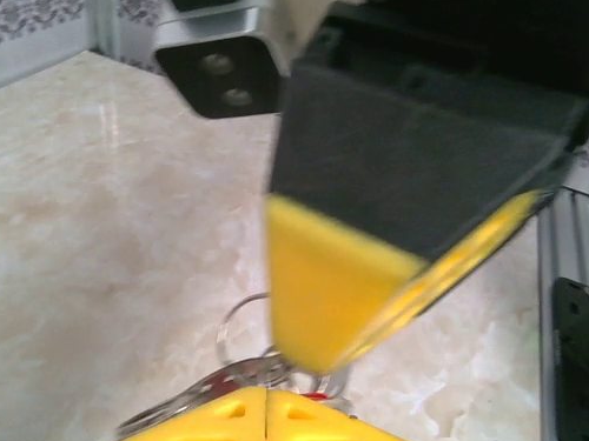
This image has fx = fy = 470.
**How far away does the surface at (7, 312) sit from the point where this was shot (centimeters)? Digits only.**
34.6

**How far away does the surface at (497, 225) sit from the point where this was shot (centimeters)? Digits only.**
9.8

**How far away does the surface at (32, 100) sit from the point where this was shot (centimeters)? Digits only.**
59.3

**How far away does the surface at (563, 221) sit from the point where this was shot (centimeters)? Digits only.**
59.4

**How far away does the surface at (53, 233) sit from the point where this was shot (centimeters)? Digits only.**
41.9

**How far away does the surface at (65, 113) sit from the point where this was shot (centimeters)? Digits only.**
58.2

